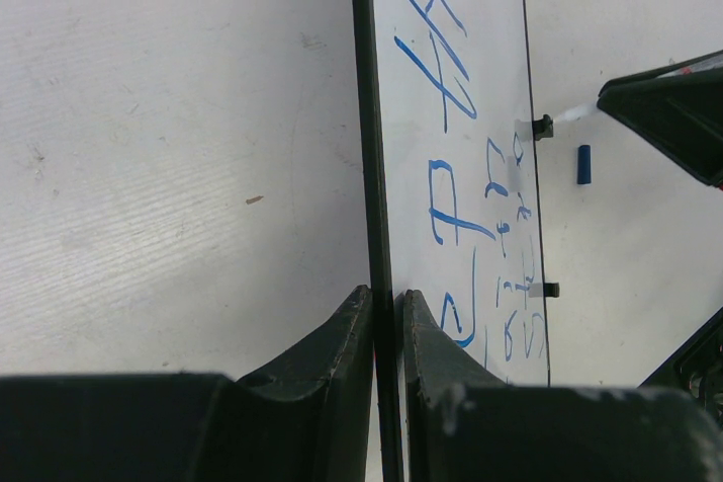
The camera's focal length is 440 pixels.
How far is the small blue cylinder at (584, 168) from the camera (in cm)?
46.3
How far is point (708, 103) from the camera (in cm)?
23.4
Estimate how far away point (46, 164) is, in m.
0.259
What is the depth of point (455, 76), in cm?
21.1
